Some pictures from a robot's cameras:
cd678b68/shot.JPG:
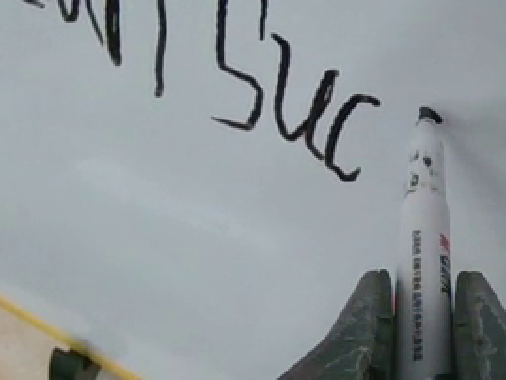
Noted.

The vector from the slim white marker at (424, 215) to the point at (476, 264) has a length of 6.5 centimetres.
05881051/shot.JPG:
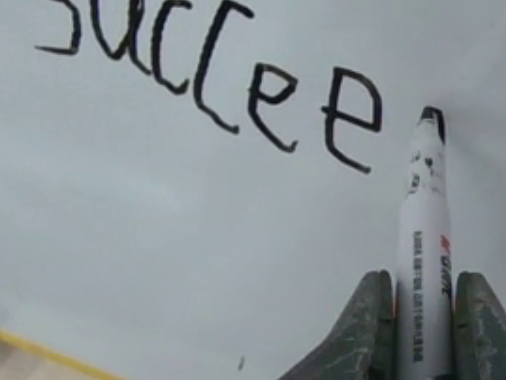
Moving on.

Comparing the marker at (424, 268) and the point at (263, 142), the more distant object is the point at (263, 142).
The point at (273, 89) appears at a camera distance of 20.8 centimetres.
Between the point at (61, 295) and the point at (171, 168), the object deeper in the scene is the point at (61, 295).
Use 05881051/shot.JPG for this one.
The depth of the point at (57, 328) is 35.8 centimetres.
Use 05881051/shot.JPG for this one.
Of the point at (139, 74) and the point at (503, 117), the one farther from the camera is the point at (139, 74).
